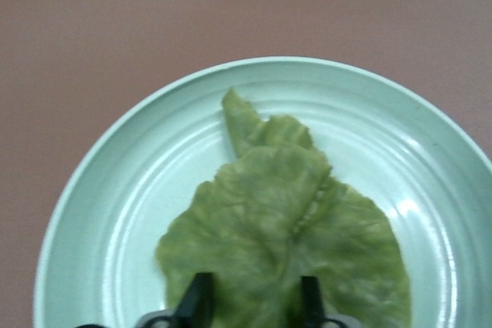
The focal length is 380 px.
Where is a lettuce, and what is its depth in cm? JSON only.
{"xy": [274, 220], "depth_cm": 16.0}
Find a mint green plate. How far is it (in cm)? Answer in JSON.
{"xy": [388, 143], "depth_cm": 19.0}
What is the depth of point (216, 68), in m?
0.190
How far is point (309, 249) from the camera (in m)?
0.161
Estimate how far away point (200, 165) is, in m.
0.188
